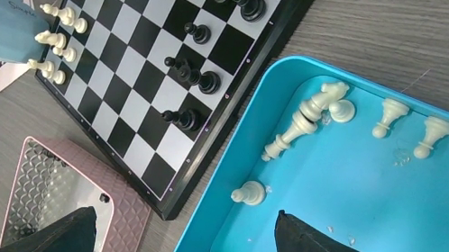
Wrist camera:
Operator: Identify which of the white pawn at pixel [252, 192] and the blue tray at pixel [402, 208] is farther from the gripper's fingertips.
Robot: blue tray
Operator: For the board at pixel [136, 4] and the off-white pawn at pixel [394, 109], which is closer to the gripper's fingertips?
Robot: off-white pawn
